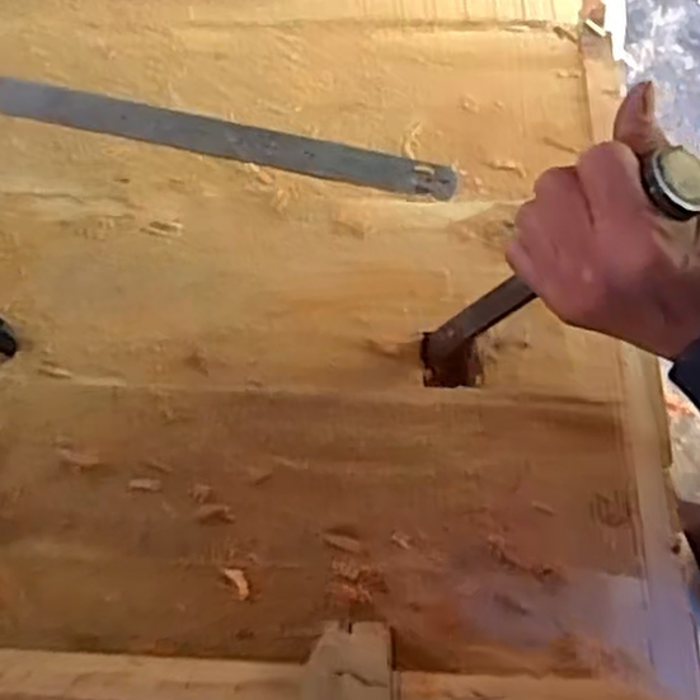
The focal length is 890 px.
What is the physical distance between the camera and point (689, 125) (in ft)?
4.49

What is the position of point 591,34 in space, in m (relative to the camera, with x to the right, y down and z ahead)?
(0.180, -0.236, 0.642)

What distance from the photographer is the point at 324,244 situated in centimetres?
59.2

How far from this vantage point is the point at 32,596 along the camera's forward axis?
534 mm

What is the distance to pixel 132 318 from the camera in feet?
1.90

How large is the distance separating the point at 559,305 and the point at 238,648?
26.5 centimetres

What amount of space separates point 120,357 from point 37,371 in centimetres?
5.2

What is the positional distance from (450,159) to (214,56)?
0.19 meters

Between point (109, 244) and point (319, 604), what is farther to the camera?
point (109, 244)

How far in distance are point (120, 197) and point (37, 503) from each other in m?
0.20

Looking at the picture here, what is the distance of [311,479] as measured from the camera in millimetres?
553

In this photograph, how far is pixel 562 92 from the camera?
630 mm

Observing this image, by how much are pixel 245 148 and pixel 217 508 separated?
0.789 ft

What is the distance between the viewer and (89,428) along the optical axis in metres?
0.56

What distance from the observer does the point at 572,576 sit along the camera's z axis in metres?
0.54

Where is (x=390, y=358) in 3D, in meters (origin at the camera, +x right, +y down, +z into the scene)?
(0.026, 0.003, 0.575)

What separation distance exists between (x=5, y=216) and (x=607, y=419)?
0.42 metres

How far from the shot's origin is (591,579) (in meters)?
0.54

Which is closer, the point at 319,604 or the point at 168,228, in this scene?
the point at 319,604

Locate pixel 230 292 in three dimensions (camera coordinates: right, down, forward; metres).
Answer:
(-0.078, -0.039, 0.584)
